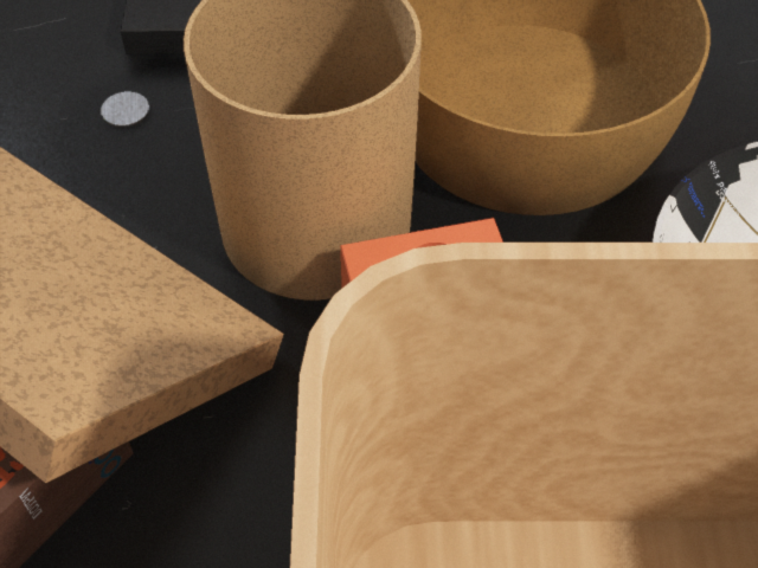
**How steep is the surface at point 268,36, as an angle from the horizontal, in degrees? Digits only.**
90

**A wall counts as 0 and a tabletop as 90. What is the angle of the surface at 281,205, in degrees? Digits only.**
1

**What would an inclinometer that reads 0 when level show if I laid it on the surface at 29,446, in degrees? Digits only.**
59

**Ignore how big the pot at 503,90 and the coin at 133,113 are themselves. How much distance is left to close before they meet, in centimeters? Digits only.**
11.3

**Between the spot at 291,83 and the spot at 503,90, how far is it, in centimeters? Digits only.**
11.2

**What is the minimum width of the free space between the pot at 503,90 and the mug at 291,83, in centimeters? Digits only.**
0.5

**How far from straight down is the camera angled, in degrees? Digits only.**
37

